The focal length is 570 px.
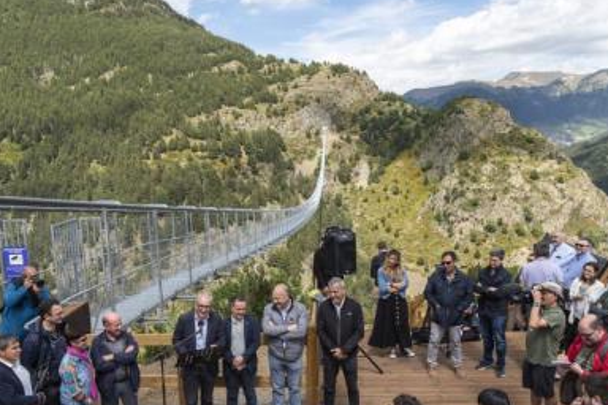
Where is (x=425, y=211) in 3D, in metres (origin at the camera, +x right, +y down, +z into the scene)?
(12.31, 0.97, 58.79)

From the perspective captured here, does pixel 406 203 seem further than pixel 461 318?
Yes

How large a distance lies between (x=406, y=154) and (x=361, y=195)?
26.3 ft

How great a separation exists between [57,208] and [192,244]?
6171 millimetres

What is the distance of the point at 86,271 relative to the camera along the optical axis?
297 inches

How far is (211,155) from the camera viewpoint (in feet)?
214

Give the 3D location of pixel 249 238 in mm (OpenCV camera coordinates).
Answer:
(-1853, 1220, 19167)

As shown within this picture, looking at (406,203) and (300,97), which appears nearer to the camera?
(406,203)

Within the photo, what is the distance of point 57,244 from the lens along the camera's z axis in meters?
6.96

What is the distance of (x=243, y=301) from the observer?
18.6 feet

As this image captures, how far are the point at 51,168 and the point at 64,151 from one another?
517 cm

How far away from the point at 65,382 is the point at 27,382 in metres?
0.55

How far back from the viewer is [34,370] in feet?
16.2

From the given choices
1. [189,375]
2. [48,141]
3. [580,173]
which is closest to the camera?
[189,375]

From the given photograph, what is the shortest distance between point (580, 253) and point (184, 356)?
550cm

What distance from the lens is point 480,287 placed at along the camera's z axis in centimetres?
732

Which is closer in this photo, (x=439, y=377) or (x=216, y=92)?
(x=439, y=377)

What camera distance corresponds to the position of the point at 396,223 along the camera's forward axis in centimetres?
5901

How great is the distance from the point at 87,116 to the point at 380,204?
3908cm

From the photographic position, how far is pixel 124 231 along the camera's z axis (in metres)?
8.47

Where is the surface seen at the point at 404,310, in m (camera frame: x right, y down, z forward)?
(1.46, 1.59, 8.33)

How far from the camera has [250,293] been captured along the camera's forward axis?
15444 millimetres

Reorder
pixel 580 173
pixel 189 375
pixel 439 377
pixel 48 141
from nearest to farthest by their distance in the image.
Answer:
1. pixel 189 375
2. pixel 439 377
3. pixel 580 173
4. pixel 48 141
